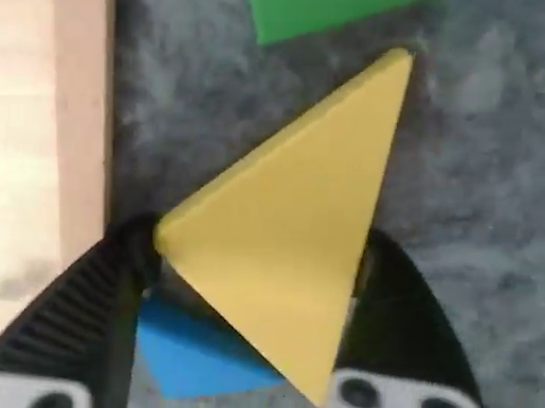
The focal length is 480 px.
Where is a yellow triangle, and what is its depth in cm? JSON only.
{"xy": [268, 240], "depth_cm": 11.6}
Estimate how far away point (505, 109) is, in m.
0.117
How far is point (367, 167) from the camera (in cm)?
10.9
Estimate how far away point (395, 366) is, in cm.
7.8
